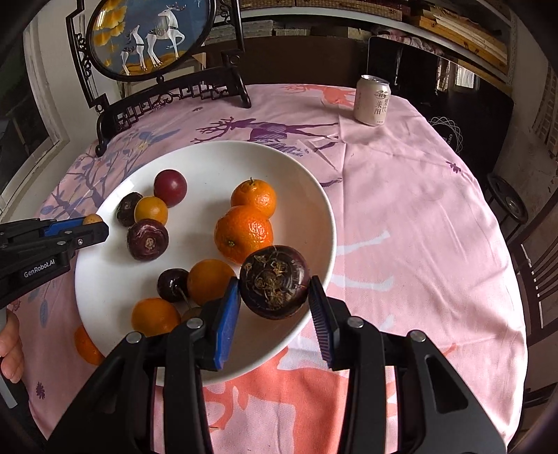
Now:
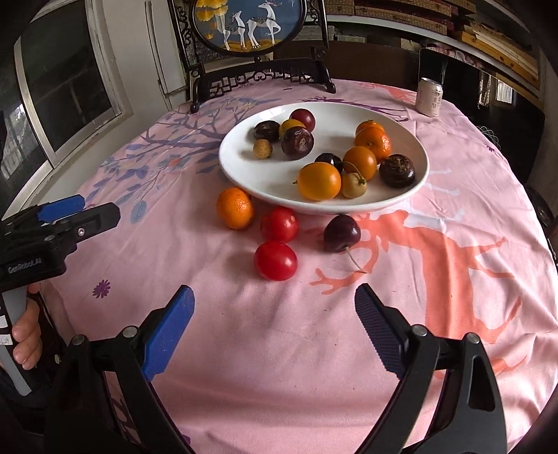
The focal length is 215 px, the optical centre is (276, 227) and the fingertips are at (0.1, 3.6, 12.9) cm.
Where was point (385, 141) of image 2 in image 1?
[258, 233]
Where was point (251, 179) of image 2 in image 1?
[105, 295]
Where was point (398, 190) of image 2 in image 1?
[270, 320]
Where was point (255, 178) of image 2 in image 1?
[110, 293]
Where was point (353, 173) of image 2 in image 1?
[195, 306]
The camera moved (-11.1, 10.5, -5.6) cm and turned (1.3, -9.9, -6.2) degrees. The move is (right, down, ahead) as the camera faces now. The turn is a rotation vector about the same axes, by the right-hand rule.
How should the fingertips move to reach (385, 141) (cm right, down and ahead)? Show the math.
Same point in image 1: (258, 233)
Lens distortion: too large to triangulate
Depth by eye ≈ 20.5 cm
Right of the camera ≈ 12.3 cm
Down from the camera ≈ -9.6 cm
From the fingertips = (right, down, depth) − fingertips = (12.3, -9.6, 20.5) − (0.1, 3.6, 12.9) = (12.2, -13.2, 7.6) cm
Would closing now pinch that exact spot? no
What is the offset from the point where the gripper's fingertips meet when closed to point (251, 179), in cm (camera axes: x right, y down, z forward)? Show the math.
Same point in image 1: (105, 295)
Lens distortion: too large to triangulate
Depth by eye ≈ 22.9 cm
Right of the camera = (x − centre x) × depth / focal length = (251 − 276) × 22.9 / 215 = -2.7 cm
Down from the camera = (y − centre y) × depth / focal length = (179 − 227) × 22.9 / 215 = -5.1 cm
From the fingertips = (right, down, depth) − fingertips = (-2.7, -5.1, 22.9) − (0.1, 3.6, 12.9) = (-2.8, -8.7, 10.0) cm
Would closing now pinch that exact spot? no
